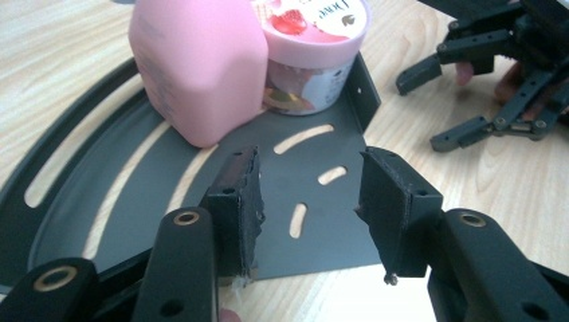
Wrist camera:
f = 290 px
Out of the bottle at (197, 66) and the spot at (517, 282), the one further from the camera is the bottle at (197, 66).
Out of the spot at (473, 223) and the spot at (299, 86), the one further from the camera is the spot at (299, 86).
Out of the spot at (265, 77) and the spot at (546, 197), the one further from the camera is the spot at (546, 197).
Out of the spot at (36, 36) and the spot at (109, 277), the one further from the camera is the spot at (36, 36).
The real-world distance between the spot at (546, 197) and the bottle at (197, 66) is approximately eleven inches.
The Euclidean distance from the spot at (109, 277) to the spot at (265, 77) measures six inches.
